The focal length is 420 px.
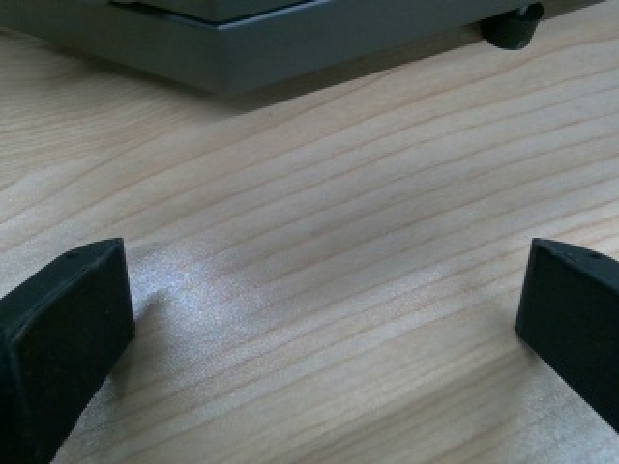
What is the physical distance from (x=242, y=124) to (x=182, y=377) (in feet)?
0.20

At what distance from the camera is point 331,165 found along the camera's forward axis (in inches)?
3.98

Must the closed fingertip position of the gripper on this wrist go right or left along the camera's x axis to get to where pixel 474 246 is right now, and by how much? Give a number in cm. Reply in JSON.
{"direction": "right", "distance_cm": 3.3}

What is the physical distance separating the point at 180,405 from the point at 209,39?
0.232 ft

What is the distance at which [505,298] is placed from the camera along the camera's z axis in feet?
0.29

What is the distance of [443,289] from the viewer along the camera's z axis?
8.8cm

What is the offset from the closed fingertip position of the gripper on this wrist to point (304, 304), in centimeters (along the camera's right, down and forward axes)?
(-0.3, 0.7, -2.9)

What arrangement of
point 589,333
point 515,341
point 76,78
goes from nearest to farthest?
point 589,333
point 515,341
point 76,78

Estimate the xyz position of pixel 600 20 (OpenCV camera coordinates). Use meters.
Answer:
(0.088, -0.064, 0.132)

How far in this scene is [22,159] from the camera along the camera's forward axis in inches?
3.81

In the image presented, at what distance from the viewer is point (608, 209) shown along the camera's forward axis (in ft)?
0.33

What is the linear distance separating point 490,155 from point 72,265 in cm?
9.5

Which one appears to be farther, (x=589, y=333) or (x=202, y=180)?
(x=202, y=180)

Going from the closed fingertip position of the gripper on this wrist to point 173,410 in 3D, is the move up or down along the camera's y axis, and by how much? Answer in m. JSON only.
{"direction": "down", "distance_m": 0.025}

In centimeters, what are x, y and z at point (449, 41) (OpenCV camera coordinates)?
(4.0, -5.5, 12.4)

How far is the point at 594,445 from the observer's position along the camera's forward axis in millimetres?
73

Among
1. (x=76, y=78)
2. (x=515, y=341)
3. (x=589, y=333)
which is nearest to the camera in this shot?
(x=589, y=333)

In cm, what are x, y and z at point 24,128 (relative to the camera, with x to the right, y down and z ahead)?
(-7.2, -2.6, 10.1)

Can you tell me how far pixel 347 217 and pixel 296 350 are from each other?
1.25 inches

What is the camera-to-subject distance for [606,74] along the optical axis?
4.78 inches

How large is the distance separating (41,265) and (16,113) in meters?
0.05

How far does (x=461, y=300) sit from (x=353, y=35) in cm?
6.4

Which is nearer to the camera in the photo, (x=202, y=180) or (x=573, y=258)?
(x=573, y=258)

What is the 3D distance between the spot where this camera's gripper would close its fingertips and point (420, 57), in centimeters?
6.4

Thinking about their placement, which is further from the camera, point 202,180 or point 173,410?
point 202,180

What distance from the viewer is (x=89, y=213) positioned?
0.299ft

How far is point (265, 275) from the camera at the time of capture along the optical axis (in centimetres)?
8.7
